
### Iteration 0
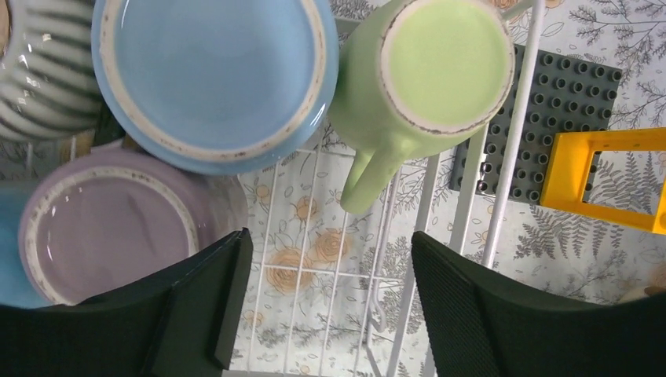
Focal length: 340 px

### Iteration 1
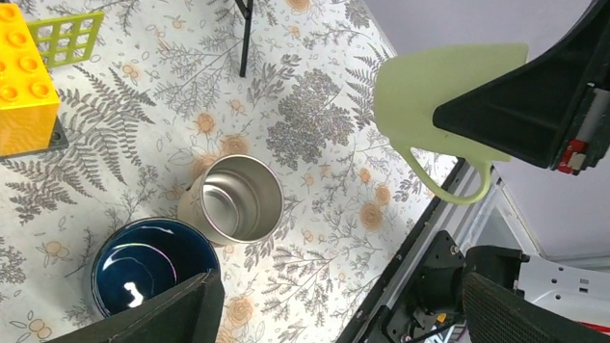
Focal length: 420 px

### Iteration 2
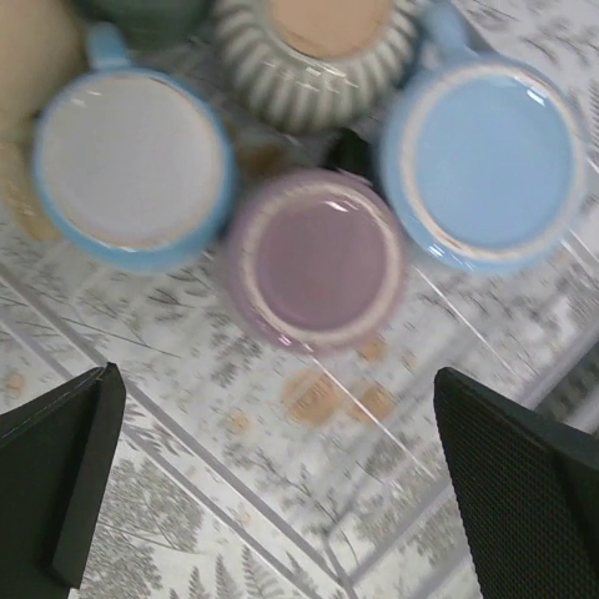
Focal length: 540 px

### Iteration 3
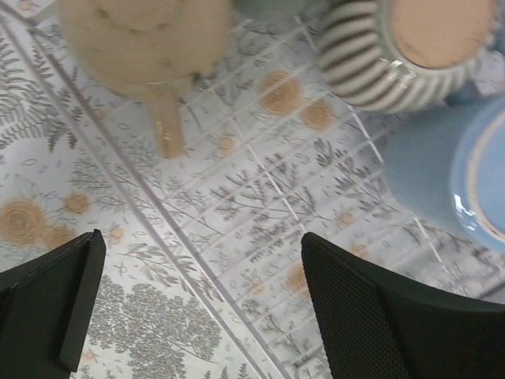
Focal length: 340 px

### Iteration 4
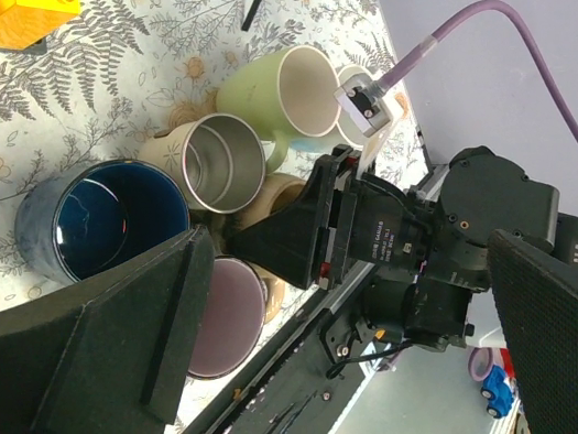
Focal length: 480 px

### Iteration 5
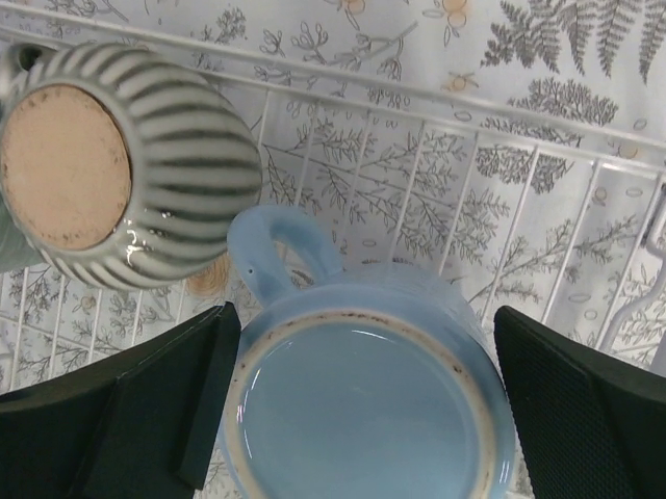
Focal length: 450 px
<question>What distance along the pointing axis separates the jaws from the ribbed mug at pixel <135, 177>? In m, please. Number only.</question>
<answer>0.040</answer>
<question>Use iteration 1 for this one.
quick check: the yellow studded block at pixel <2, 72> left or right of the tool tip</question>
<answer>left</answer>
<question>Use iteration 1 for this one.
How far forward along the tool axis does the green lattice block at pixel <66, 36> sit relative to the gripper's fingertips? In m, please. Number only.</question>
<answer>0.221</answer>
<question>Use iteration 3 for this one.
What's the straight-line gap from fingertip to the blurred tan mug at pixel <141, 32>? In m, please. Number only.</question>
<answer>0.103</answer>
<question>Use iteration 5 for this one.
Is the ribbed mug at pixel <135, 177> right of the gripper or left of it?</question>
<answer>left</answer>
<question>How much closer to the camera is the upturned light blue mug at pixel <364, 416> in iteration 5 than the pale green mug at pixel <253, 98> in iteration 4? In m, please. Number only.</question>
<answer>0.269</answer>
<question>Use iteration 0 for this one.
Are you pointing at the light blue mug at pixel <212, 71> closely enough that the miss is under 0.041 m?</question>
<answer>no</answer>
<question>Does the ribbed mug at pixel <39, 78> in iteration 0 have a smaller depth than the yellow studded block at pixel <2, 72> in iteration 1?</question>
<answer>yes</answer>
